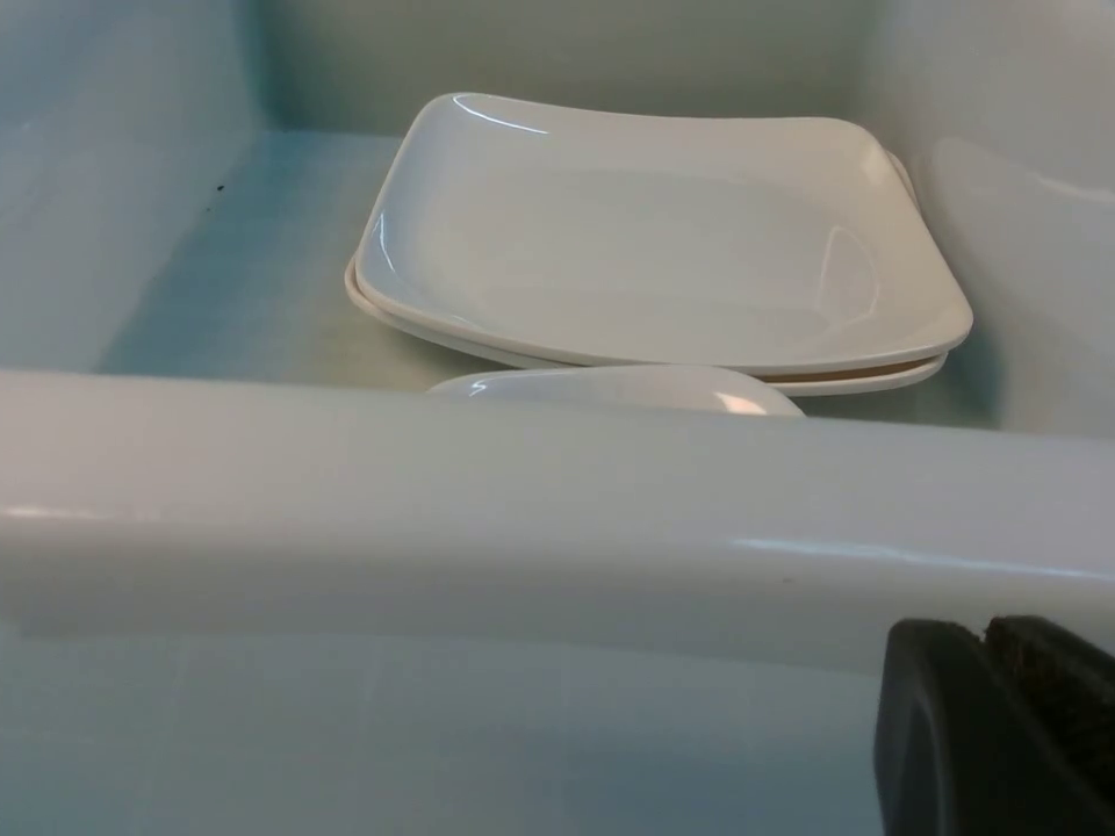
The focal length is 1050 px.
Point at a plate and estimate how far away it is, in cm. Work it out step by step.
Position in the image: (589, 239)
Edge pixels: (371, 218), (941, 258)
Apparent span = √((941 − 371)² + (258 − 218)²) = 571 px
Actual span ≈ 23.6 cm
Distance = focal length × actual span / apparent span = 1050 × 23.6 / 571 = 43.4 cm
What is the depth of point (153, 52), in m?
0.439
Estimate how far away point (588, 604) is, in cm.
13.3
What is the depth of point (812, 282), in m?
0.439
